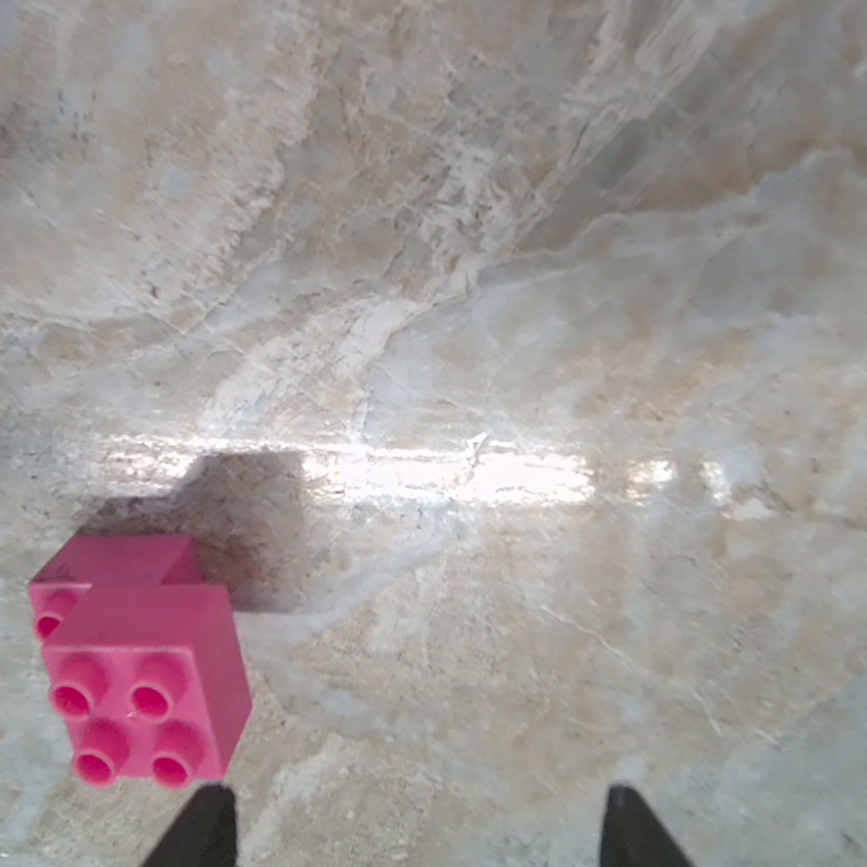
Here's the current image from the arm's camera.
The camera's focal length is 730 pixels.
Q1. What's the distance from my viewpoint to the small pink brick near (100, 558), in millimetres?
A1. approximately 169 millimetres

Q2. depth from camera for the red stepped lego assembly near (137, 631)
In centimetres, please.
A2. approximately 14.3 centimetres

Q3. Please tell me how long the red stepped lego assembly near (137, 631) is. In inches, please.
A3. approximately 2.1 inches

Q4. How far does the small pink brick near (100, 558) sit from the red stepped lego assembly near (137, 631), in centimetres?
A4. approximately 3.3 centimetres

